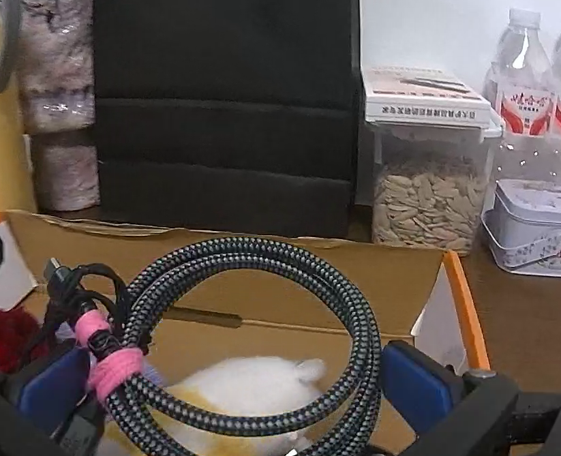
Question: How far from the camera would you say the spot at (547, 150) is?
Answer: Maybe 46 centimetres.

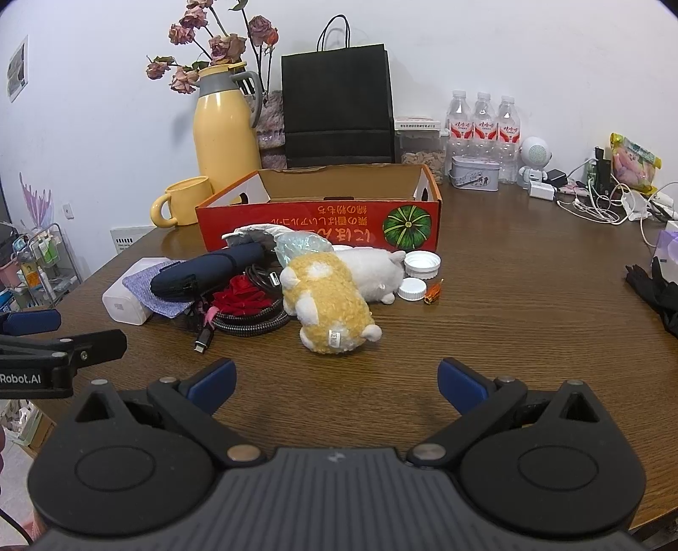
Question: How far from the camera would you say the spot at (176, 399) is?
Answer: Maybe 7 centimetres.

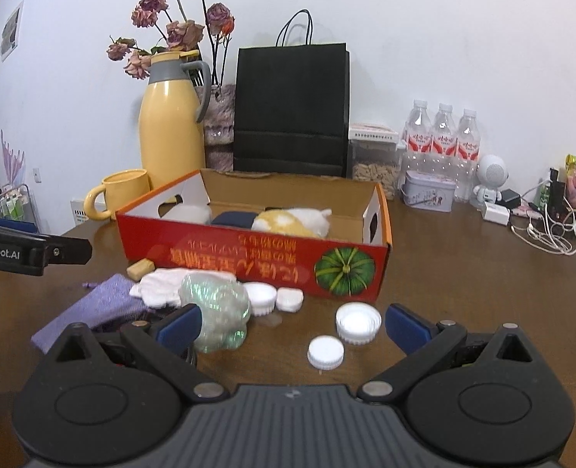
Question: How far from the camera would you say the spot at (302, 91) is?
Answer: Maybe 55 centimetres.

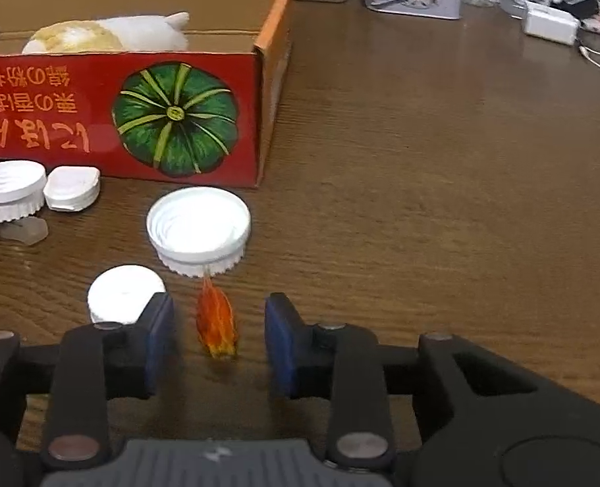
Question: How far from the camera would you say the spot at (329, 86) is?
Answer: Maybe 33 centimetres.

